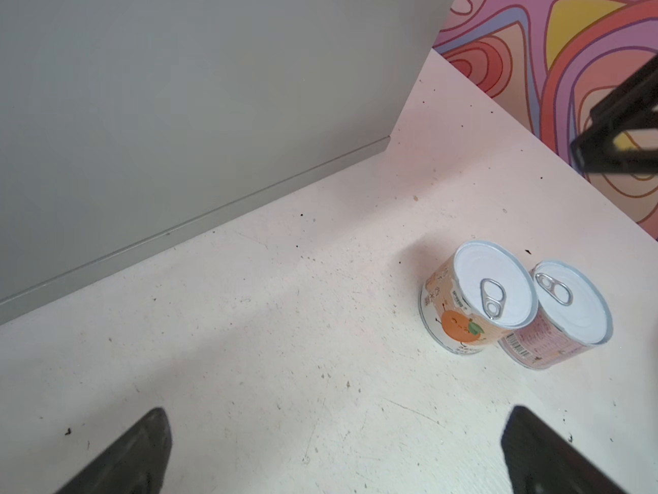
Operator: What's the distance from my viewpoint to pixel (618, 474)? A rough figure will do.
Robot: 28 centimetres
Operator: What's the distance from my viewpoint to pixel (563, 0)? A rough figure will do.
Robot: 51 centimetres
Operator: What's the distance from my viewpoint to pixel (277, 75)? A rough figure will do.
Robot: 22 centimetres
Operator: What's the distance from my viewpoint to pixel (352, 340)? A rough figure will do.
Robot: 28 centimetres
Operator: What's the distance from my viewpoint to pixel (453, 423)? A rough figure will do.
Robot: 27 centimetres
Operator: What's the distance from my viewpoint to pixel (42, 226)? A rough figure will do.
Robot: 19 centimetres
